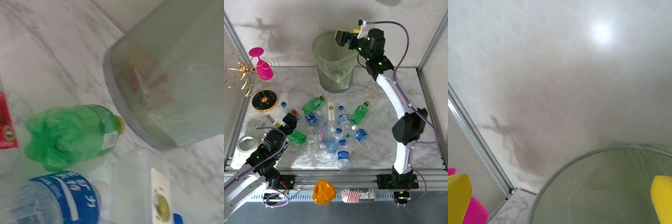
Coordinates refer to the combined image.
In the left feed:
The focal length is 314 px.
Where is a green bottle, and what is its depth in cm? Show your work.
Position in the image: (70, 137)
Endpoints: (70, 107), (77, 162)
Span in pixels = √((77 - 70)² + (162 - 107)²) = 55 px
Actual span ≈ 5.5 cm
Distance from the camera = focal length × actual span / span in pixels = 314 × 5.5 / 55 = 31.4 cm
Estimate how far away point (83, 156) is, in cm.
31.4
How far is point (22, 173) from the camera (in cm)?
31.1
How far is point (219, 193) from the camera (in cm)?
57.8
